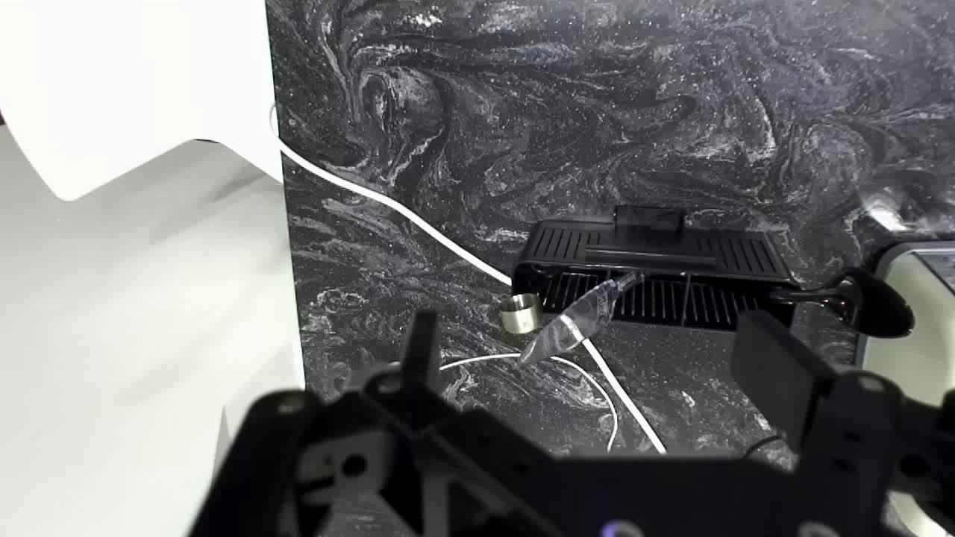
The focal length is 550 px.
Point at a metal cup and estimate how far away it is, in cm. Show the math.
Location: (521, 313)
Edge pixels: (501, 315), (541, 312)
Size in pixels = sqrt((541 - 501)^2 + (315 - 312)^2) = 40 px
Physical size: about 3.8 cm
Distance from the camera = focal length * physical size / size in pixels = 550 * 3.8 / 40 = 52.2 cm
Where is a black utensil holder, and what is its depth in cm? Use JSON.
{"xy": [656, 247], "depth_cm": 54.1}
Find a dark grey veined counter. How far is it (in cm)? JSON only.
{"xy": [522, 112], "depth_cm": 58.4}
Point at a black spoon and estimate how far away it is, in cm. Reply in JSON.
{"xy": [880, 304], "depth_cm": 43.1}
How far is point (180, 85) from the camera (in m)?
0.69
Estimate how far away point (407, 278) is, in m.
0.70
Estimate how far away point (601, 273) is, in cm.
51.2
